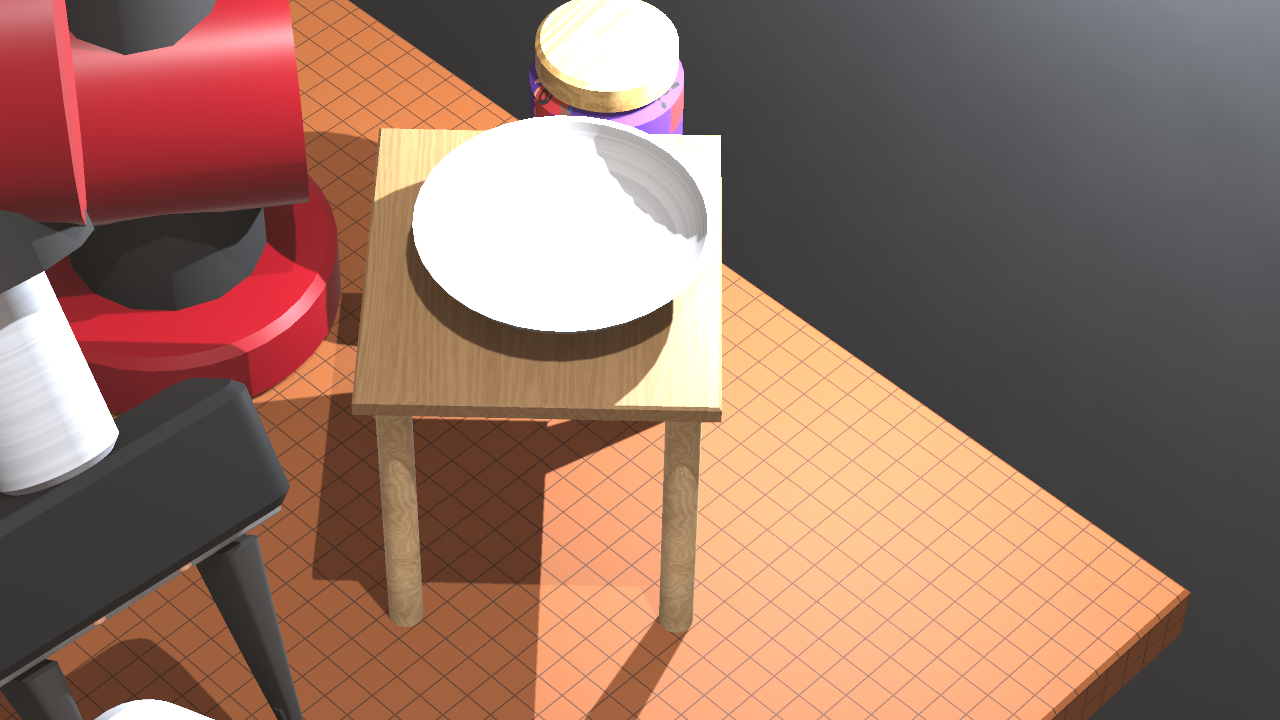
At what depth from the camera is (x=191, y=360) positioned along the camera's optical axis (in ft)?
4.190

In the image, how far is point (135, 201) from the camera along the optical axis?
1.231 metres

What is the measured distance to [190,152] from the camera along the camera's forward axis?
1216 millimetres

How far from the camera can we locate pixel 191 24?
1206 mm

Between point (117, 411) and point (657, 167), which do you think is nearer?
point (657, 167)

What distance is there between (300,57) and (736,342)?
25.9 cm

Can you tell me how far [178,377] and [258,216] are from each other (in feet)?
0.244

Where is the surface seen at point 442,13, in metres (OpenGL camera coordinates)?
(-0.105, 0.184, -1.701)

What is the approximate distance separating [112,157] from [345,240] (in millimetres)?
176

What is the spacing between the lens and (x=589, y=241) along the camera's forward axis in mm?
1172

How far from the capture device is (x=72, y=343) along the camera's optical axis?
0.996 meters

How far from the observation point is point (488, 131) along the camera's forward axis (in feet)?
3.888

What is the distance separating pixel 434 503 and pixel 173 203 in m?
0.157

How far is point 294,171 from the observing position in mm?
1231

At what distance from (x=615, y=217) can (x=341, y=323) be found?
7.80 inches

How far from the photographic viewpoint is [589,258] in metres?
1.166

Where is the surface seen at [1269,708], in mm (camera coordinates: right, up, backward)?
(295, -163, -1501)

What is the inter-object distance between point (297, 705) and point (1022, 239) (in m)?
0.510

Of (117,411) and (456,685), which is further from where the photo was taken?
(117,411)

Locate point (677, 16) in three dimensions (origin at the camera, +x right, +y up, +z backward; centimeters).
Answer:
(1.8, 16.6, -154.5)
